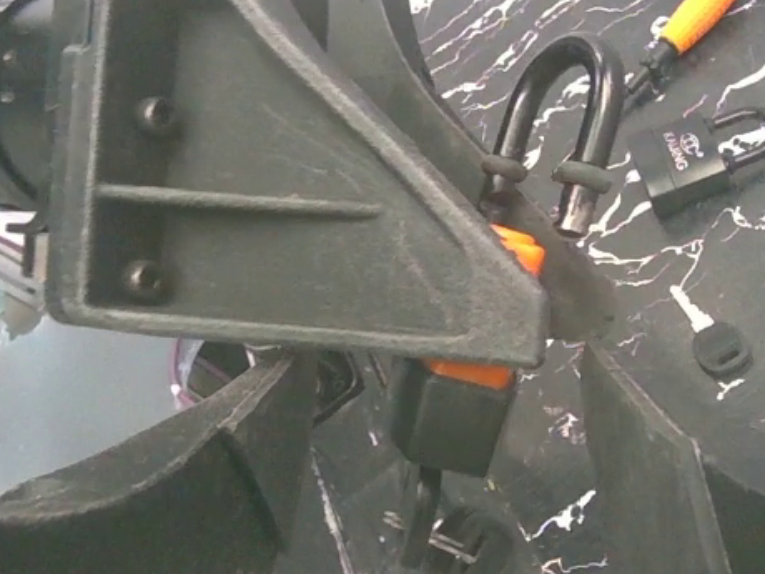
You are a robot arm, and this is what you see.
1. Which lateral direction should the end effector move to line up with the dark padlock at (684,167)?
A. left B. right
B. right
2. Find the dark padlock in the image. Is the orange-and-black lock to the right or left of it?
A. right B. left
B. left
3. Does the dark padlock lie farther from the camera than the orange-and-black lock, or closer to it?
A. closer B. farther
B. farther
4. Looking from the dark padlock in the image, is the orange-and-black lock up or down?
A. up B. down
B. down
